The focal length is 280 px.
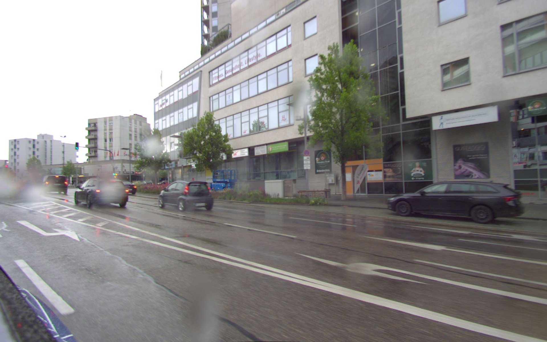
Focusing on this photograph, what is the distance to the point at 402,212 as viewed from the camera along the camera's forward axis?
470 inches

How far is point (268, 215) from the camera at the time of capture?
64.6 feet

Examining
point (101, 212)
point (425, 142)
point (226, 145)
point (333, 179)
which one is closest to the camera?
point (101, 212)

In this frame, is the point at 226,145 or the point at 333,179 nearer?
the point at 333,179

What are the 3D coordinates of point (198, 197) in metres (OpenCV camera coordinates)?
(-3.08, 1.18, 12.39)

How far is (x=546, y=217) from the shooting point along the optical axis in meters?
10.4

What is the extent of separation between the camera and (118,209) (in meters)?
14.1

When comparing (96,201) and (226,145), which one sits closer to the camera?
(96,201)

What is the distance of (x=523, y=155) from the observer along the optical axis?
1705 centimetres

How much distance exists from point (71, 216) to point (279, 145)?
21.2m

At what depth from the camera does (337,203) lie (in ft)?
58.7

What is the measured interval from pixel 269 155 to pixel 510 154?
2189 cm

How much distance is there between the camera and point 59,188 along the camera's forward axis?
27.7 meters

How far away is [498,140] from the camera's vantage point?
1790 centimetres

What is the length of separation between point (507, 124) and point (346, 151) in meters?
9.75

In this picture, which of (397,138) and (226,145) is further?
(226,145)

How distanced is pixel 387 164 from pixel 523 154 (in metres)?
8.24

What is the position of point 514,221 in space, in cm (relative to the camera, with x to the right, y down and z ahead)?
(879, 178, 1019)

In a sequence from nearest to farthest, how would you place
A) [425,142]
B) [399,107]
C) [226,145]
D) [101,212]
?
[101,212] < [425,142] < [399,107] < [226,145]

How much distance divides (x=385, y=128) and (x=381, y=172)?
346 cm

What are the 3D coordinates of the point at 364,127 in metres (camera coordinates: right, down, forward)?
(6.38, -2.77, 19.07)

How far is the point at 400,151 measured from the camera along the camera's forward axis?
25.3 meters

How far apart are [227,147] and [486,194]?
988 inches
